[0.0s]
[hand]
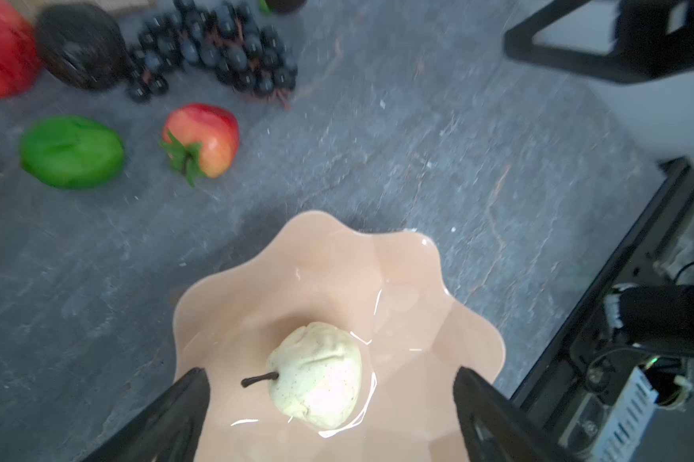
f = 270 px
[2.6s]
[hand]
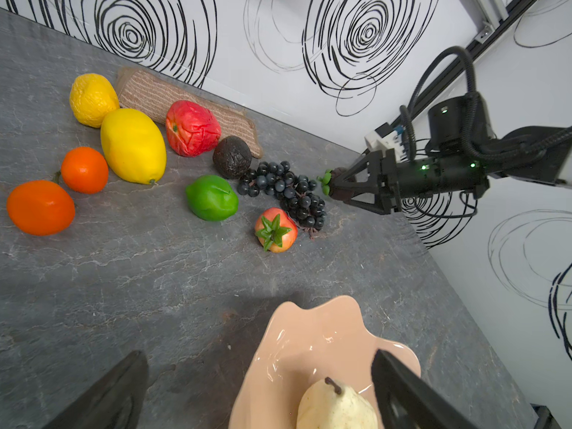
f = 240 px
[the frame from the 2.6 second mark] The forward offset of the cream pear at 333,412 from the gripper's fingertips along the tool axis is 4.0 cm.
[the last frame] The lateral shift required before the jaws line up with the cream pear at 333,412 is 5.5 cm to the right.
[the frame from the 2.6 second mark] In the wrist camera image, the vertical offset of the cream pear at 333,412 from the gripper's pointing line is 11.0 cm down.
